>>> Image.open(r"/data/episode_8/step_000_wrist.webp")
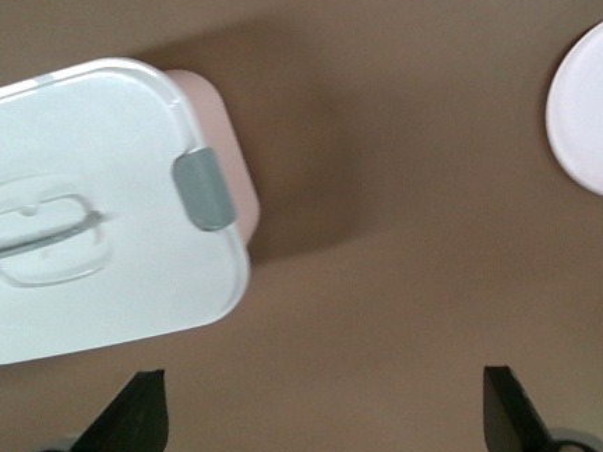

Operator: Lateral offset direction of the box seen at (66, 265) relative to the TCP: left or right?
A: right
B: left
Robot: B
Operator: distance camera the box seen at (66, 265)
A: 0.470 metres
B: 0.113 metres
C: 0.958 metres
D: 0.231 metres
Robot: A
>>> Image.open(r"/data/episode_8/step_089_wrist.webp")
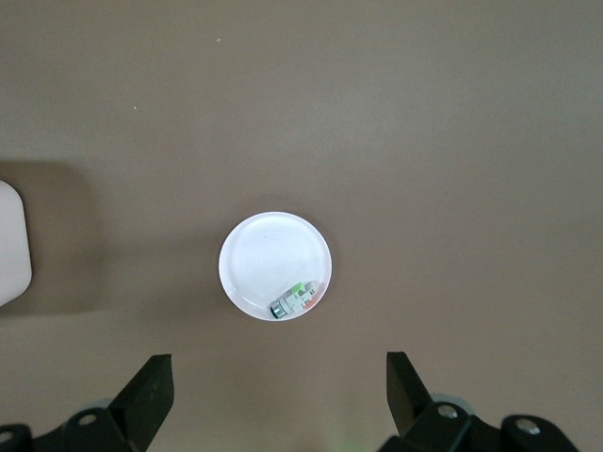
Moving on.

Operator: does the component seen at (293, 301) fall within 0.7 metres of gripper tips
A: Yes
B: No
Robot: A
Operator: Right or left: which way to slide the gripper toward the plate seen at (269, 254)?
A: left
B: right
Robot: A
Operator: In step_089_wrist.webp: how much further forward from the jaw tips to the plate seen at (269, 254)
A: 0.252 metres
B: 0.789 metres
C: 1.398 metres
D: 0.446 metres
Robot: D
